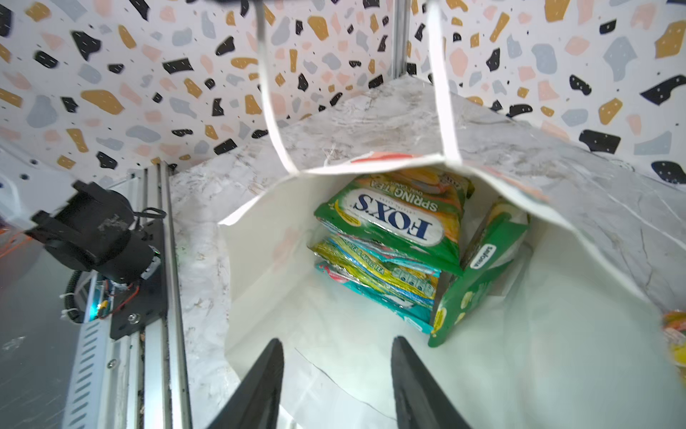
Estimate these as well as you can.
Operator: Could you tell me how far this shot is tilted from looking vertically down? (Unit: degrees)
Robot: 42°.
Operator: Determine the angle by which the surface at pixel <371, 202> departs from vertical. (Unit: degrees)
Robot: 78°.
